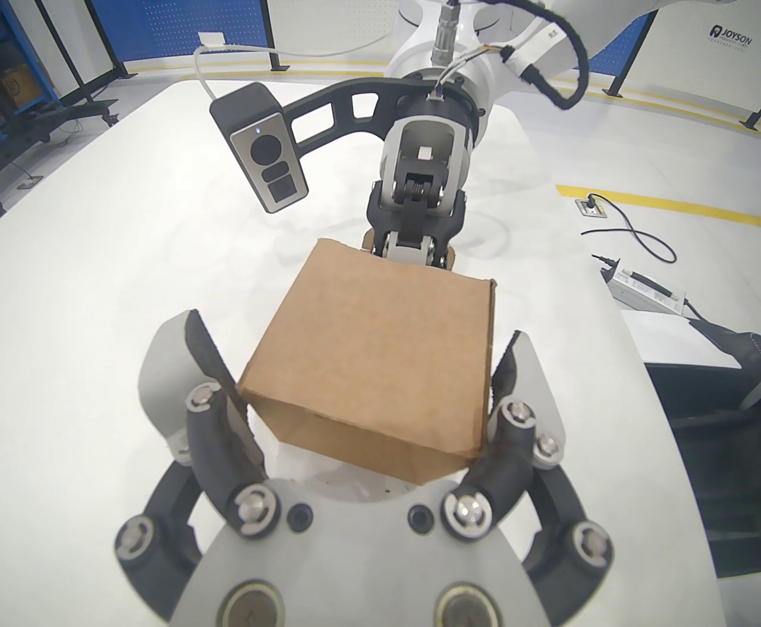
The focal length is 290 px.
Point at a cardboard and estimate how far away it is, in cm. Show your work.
Position in the image: (371, 364)
Opposite edges: (264, 334), (488, 391)
Span in the image = √((488 - 264)² + (391 - 334)²) = 231 px
Physical span ≈ 7.9 cm
Depth = focal length · physical span / span in the image = 290 · 7.9 / 231 = 9.9 cm
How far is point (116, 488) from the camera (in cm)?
13.8
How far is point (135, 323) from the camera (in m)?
0.196
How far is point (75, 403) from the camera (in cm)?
16.2
